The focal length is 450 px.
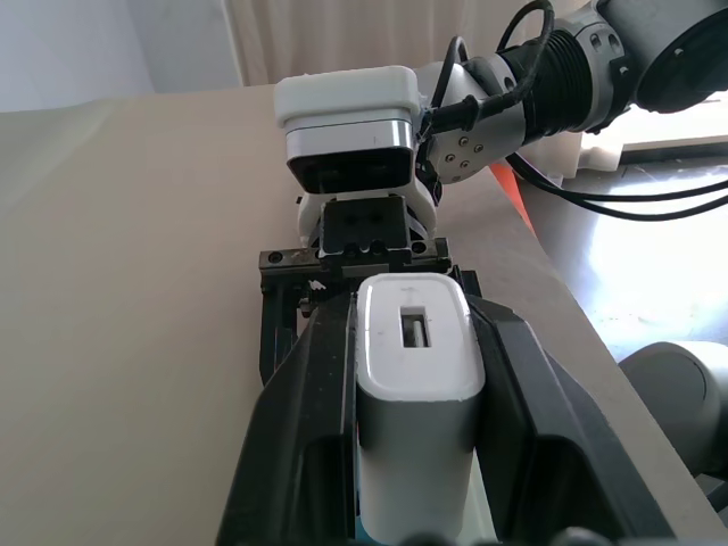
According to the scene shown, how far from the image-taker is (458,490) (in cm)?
8.5

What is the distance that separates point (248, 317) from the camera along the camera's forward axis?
236 mm

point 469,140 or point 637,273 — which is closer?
point 469,140

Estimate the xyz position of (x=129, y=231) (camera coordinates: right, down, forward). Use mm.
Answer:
(-168, -31, 320)

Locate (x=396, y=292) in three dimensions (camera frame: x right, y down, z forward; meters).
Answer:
(0.007, 0.004, 0.093)

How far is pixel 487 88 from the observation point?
25.0cm

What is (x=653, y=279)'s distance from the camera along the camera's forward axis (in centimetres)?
130.4

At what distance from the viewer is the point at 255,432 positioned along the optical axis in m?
0.063

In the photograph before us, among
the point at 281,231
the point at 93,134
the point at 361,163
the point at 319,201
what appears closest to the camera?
the point at 361,163

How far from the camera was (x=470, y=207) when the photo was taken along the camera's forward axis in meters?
0.311

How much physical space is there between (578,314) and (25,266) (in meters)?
0.340

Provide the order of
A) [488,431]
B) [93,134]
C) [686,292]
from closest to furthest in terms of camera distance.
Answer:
1. [488,431]
2. [93,134]
3. [686,292]

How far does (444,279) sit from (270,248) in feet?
0.674

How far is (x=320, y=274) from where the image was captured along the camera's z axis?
0.609 feet

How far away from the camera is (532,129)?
0.262 meters

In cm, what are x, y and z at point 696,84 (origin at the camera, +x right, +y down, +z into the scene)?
(18.3, -10.4, 24.3)

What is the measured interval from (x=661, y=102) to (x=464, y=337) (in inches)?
10.12

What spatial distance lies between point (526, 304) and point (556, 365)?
0.168 meters

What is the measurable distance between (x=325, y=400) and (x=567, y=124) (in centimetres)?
25.8

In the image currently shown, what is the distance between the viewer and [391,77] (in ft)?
0.445

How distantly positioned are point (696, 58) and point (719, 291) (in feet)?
4.302

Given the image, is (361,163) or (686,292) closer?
(361,163)

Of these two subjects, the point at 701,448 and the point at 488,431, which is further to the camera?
the point at 701,448
